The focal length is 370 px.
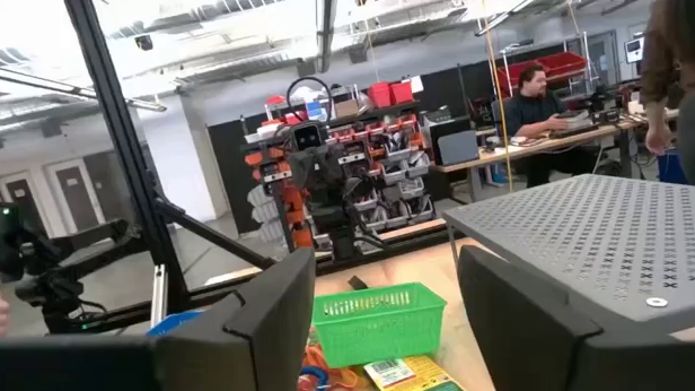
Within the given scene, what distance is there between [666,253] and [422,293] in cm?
28.3

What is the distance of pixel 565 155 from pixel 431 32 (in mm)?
2715

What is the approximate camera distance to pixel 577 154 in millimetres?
2791

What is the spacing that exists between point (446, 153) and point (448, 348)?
78.49 inches

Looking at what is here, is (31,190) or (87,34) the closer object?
(87,34)

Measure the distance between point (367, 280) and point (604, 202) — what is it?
1.360ft

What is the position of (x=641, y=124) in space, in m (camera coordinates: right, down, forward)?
(1.871, -0.449, 2.272)

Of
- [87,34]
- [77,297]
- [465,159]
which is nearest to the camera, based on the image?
[87,34]

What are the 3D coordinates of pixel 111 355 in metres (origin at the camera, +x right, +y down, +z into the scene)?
(-0.022, 0.015, 0.034)

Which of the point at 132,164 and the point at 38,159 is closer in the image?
the point at 132,164

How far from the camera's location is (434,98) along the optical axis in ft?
15.694

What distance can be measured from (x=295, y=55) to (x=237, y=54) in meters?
0.706

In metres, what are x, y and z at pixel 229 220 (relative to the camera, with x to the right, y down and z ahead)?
(-1.539, 0.333, 4.757)

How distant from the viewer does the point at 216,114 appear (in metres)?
4.672

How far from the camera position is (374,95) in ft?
7.664

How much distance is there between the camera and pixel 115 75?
27.29 inches

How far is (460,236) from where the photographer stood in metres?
0.778

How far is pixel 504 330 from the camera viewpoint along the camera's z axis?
78mm

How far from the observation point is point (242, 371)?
2.12 inches

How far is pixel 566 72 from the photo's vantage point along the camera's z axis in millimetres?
4694

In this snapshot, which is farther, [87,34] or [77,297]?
[77,297]

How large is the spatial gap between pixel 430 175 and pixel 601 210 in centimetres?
206.3

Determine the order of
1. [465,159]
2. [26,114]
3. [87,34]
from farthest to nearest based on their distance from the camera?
[26,114], [465,159], [87,34]
